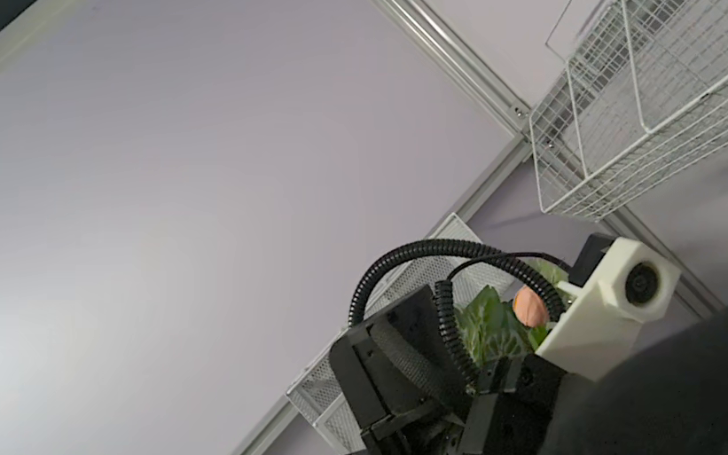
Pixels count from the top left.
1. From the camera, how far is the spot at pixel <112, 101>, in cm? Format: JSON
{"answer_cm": 82.6}
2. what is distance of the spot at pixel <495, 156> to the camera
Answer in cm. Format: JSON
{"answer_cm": 83.9}
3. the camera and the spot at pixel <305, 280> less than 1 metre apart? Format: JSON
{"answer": true}
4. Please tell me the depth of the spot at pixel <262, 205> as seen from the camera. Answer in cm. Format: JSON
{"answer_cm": 81.3}
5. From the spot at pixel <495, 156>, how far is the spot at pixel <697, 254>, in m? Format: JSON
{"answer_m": 0.303}
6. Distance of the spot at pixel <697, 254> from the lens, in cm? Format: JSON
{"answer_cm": 75.2}
